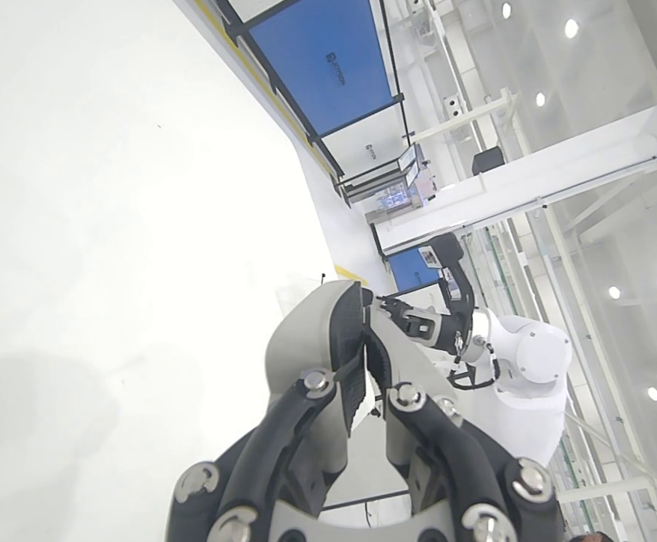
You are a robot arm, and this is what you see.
Point 612,173 and point 429,49: which one is nearer to the camera?
Answer:
point 612,173
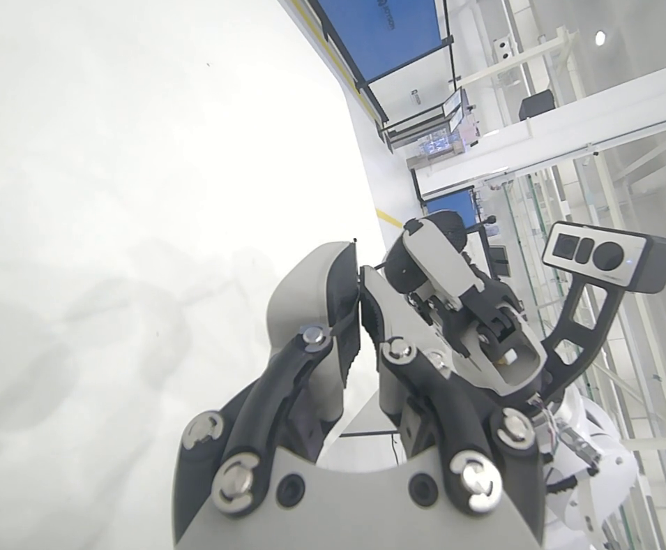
Point 480,179 and point 343,211: which one is nearer to the camera?
Answer:
point 343,211
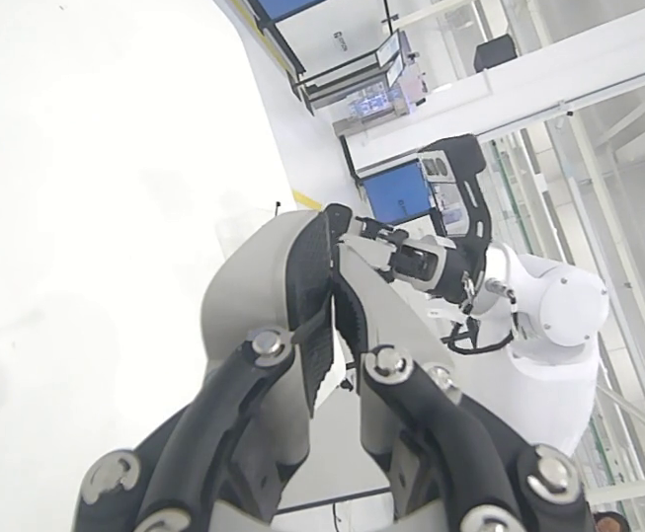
Point 534,502 and point 63,311: which one is nearer to the camera?
Answer:
point 534,502
